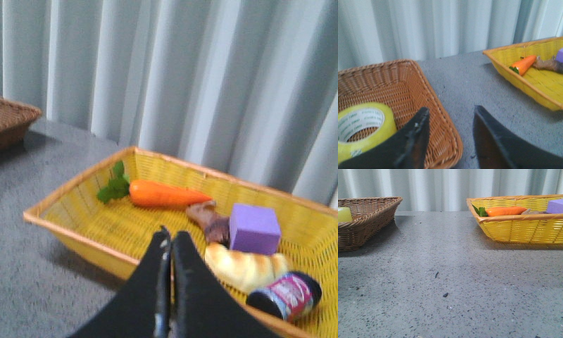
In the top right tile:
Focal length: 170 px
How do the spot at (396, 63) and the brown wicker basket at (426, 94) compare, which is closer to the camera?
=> The brown wicker basket at (426, 94).
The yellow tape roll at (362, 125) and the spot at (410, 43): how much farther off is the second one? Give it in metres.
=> 0.266m.
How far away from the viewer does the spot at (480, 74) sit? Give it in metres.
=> 0.532m.
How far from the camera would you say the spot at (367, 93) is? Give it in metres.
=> 0.438m.
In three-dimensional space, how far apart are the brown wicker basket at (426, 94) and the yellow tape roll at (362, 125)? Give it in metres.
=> 0.133m.
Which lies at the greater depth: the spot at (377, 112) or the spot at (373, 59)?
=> The spot at (373, 59).
